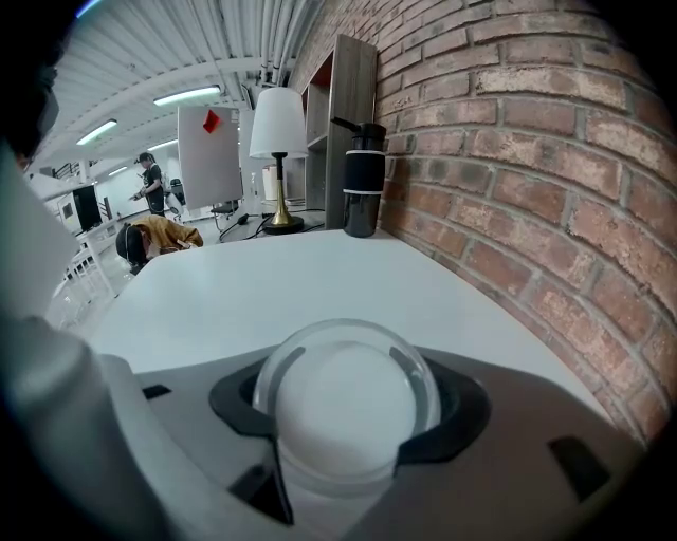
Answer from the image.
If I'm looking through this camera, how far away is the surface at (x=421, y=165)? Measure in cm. Roughly 28.3 cm.
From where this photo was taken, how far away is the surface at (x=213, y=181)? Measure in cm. It's about 110.4 cm away.
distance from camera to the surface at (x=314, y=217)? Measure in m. I'd say 0.576 m.
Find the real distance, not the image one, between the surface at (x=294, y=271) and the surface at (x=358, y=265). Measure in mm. They're about 105 mm apart.
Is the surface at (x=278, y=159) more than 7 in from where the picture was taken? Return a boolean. true
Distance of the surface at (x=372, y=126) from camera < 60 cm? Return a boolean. true
